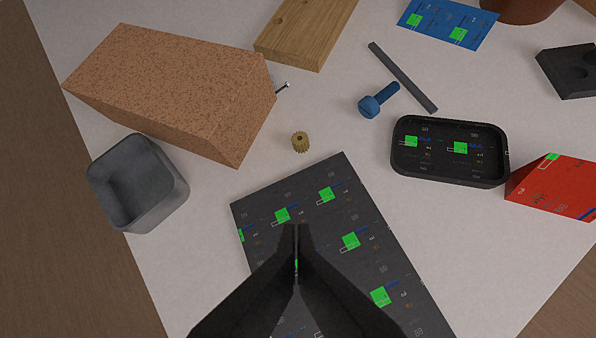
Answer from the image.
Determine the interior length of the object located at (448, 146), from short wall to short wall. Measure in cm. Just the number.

11.5

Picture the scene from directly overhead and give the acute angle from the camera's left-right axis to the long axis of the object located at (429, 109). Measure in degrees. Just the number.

64

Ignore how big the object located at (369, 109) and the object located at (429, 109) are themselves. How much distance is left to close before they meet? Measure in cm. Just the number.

1.9

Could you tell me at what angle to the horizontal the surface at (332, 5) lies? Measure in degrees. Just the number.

0

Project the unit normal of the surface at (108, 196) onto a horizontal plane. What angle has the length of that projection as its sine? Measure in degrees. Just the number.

90

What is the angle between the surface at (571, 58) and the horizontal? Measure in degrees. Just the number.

0

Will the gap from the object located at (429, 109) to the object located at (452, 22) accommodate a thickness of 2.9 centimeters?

yes

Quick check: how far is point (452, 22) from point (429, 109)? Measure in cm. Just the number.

17.1

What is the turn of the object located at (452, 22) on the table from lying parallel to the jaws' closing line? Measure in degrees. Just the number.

38

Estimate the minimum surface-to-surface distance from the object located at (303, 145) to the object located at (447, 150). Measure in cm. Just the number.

10.8

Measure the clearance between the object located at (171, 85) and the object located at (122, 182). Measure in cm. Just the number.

0.9

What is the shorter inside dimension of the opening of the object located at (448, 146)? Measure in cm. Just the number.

7.1

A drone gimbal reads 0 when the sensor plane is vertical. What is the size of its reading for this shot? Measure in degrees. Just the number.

66

